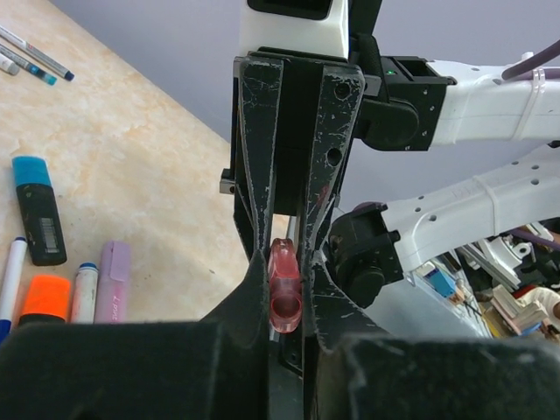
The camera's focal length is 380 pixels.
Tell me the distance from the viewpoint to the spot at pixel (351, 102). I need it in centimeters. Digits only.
18.8
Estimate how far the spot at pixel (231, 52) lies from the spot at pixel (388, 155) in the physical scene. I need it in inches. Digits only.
13.0
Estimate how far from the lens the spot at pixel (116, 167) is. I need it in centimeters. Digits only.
42.7
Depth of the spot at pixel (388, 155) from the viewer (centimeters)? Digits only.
69.3
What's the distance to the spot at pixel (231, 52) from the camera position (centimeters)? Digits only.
62.5
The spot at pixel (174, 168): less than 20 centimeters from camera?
Nope
